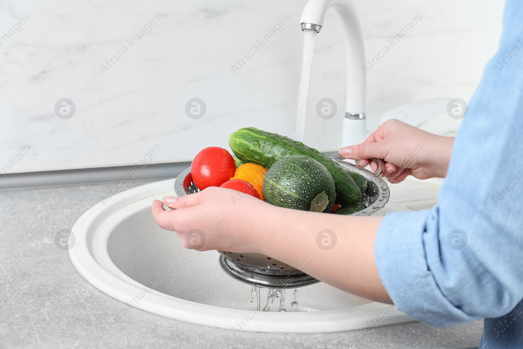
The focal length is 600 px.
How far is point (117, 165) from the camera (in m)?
1.057
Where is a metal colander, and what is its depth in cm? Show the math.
Location: (278, 268)
Edges: (219, 264), (389, 191)
Apparent size = sqrt((389 - 219)^2 + (264 - 191)^2) = 185 px
True size: about 23.2 cm
Distance = focal length * true size / apparent size = 600 * 23.2 / 185 = 75.2 cm
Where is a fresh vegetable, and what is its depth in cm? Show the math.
Location: (289, 147)
Edges: (232, 133), (361, 191)
Apparent size = sqrt((361 - 232)^2 + (191 - 133)^2) = 141 px
True size: about 18.8 cm
Distance = focal length * true size / apparent size = 600 * 18.8 / 141 = 80.0 cm
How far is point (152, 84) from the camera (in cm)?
102.5
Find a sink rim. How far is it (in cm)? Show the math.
Location: (185, 309)
Edges: (73, 231), (413, 320)
Apparent size = sqrt((413 - 73)^2 + (320 - 231)^2) = 351 px
True size: about 41.0 cm
Distance = focal length * true size / apparent size = 600 * 41.0 / 351 = 70.1 cm
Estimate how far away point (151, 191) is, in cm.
98.6
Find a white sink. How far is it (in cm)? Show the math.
Location: (199, 276)
Edges: (68, 250), (411, 318)
Apparent size = sqrt((411 - 68)^2 + (318 - 250)^2) = 350 px
True size: about 51.5 cm
Distance = focal length * true size / apparent size = 600 * 51.5 / 350 = 88.3 cm
